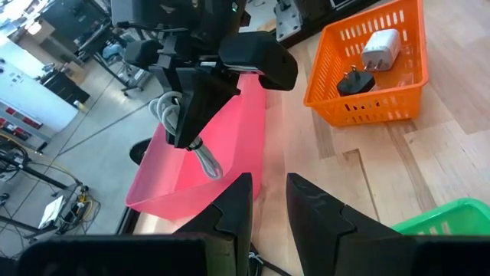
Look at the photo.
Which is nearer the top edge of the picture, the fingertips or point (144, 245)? The fingertips.
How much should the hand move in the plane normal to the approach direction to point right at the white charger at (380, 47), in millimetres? 144 millimetres to the right / 59 millimetres up.
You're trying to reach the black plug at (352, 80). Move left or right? Right.
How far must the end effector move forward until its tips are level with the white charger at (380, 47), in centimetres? 20.8 centimetres.
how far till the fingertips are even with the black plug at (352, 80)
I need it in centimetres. 18.1 centimetres.
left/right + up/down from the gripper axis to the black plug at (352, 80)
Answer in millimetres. 105 millimetres to the right / 24 millimetres up.
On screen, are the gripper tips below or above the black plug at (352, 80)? Below.
